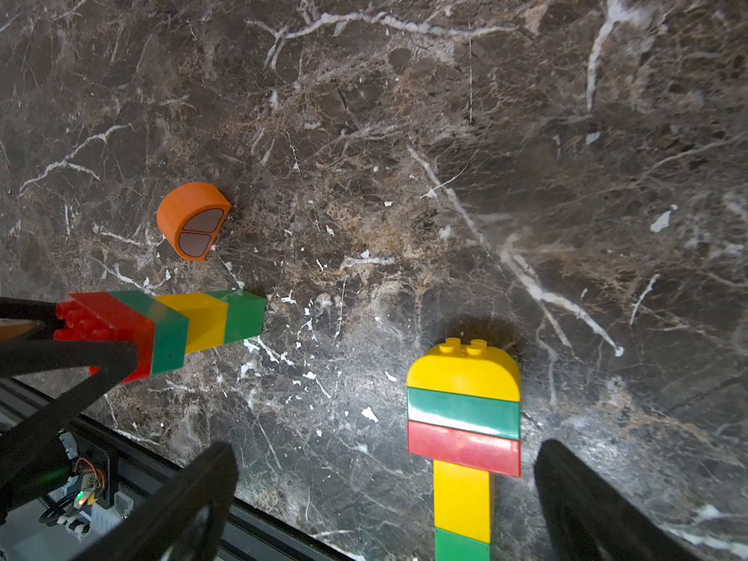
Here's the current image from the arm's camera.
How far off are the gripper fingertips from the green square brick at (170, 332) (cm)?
16.3 centimeters
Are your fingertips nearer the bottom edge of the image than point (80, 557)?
no
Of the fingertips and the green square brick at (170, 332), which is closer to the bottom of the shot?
the fingertips
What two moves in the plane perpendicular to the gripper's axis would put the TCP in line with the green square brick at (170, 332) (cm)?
left: 13.2 centimeters, down: 2.4 centimeters
